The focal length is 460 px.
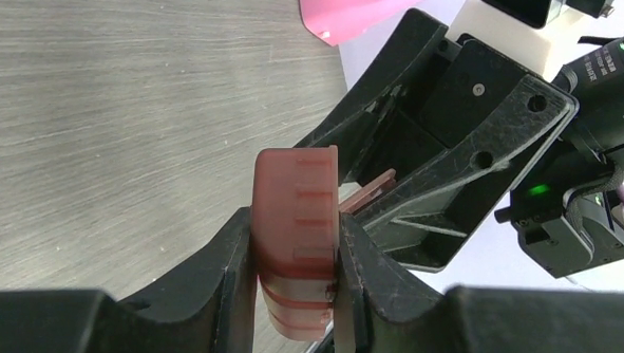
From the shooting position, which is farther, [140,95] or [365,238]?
[140,95]

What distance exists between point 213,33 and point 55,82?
21.1cm

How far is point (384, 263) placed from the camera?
0.095 meters

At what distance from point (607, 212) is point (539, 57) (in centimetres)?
16.4

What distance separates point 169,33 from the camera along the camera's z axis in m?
0.445

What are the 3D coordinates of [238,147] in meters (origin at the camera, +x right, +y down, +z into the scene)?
(-0.085, -0.034, 0.523)

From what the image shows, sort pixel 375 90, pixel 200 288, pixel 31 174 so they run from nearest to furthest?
pixel 200 288 < pixel 375 90 < pixel 31 174

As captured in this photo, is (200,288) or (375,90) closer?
(200,288)

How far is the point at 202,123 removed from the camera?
47.4cm

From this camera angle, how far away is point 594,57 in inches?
10.08

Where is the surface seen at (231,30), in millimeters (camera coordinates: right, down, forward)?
(-96, -175, 535)

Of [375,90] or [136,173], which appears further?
[136,173]

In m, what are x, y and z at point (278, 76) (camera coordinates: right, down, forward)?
(-0.047, -0.137, 0.618)

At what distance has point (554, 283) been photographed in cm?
79.8

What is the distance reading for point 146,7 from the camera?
42.0 centimetres

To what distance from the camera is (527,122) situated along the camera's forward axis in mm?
194

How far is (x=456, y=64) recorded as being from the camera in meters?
0.225

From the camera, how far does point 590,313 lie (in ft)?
0.110

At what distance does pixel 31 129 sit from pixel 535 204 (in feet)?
1.147

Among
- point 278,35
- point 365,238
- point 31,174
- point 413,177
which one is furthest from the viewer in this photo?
point 278,35

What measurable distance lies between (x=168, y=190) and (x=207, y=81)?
134 millimetres

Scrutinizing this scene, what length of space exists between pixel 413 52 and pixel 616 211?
21.5cm

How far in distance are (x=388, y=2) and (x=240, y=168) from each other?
33.8 centimetres
